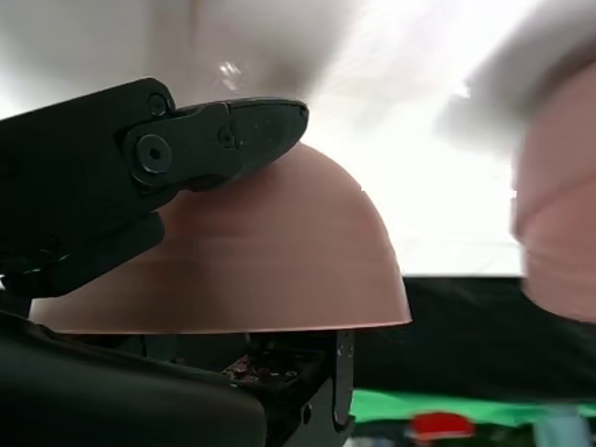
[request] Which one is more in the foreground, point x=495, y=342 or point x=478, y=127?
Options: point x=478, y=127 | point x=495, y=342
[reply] point x=478, y=127
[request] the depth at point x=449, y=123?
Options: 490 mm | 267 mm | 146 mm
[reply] 267 mm
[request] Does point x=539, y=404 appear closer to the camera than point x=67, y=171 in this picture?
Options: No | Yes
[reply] No
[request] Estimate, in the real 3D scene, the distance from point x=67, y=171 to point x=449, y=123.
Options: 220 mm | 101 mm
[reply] 220 mm
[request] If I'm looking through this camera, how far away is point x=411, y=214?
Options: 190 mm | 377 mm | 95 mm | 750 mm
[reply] 377 mm
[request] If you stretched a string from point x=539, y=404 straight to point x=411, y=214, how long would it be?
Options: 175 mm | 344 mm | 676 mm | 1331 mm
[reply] 676 mm
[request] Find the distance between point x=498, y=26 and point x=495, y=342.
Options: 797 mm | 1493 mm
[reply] 797 mm
